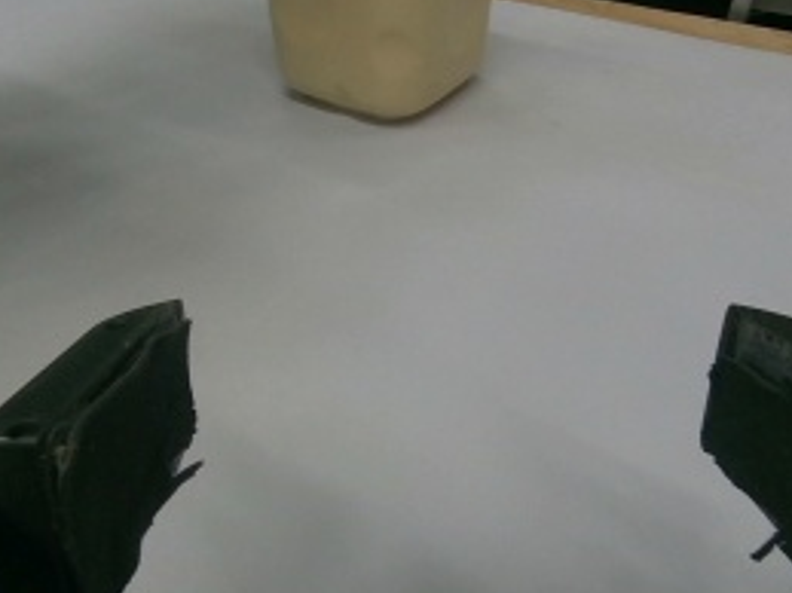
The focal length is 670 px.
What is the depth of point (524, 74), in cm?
33.8
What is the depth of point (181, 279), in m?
0.223
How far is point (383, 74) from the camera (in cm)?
27.8
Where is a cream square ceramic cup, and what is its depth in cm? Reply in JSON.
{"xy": [380, 1], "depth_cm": 25.9}
